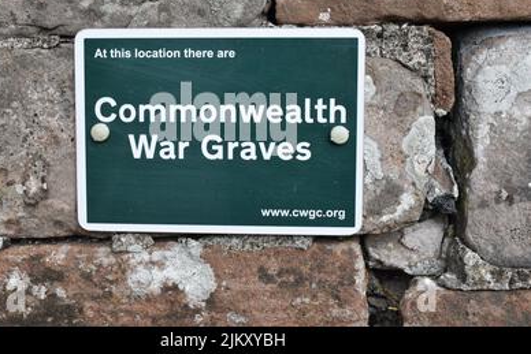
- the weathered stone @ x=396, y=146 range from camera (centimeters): 109.5
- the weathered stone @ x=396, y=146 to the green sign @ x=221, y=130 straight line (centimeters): 17.8
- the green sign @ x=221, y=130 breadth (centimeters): 28.6
